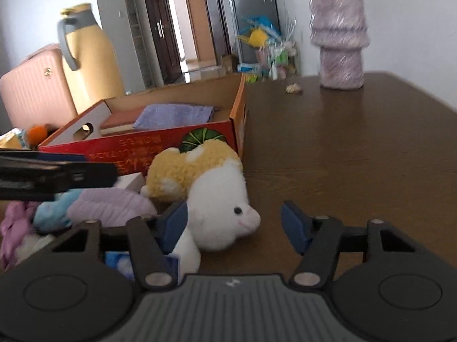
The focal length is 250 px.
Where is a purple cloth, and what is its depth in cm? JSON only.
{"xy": [169, 115], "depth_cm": 44.7}
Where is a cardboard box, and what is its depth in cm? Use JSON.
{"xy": [132, 151], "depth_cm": 30.7}
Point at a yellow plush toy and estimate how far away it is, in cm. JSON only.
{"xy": [174, 171], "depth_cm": 25.1}
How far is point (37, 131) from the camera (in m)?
0.55
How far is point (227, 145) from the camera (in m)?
0.27
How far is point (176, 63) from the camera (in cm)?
450.8
